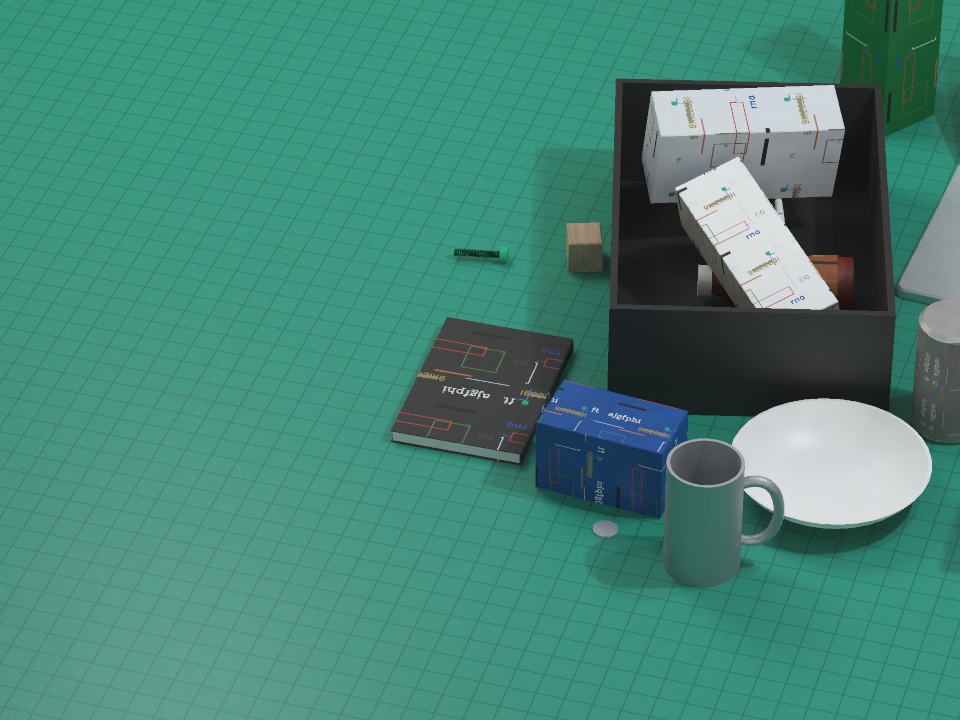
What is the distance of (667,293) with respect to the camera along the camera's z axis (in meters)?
4.06

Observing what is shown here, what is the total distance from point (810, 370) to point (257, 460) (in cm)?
51.3

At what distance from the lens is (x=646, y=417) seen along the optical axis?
3.79 m

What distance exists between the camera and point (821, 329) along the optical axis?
12.633ft

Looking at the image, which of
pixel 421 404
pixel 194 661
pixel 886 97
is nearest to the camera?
pixel 194 661

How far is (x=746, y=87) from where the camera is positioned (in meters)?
4.14

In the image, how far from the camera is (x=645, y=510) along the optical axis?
3.79 m

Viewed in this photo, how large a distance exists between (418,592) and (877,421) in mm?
468

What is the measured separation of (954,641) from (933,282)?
0.51 metres

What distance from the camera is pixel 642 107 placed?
163.77 inches

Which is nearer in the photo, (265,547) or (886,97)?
(265,547)

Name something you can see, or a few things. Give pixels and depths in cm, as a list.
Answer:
- block (584, 247): 407.6 cm
- bolt (485, 253): 410.3 cm

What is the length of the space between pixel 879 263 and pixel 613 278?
27.5cm

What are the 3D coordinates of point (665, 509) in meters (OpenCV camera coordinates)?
(0.162, 0.131, 3.705)

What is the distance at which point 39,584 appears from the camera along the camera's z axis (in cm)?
372.2

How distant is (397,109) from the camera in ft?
14.17

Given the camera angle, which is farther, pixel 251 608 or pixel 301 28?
pixel 301 28

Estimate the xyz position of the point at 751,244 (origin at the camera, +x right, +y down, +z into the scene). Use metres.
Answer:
(0.254, -0.108, 3.950)
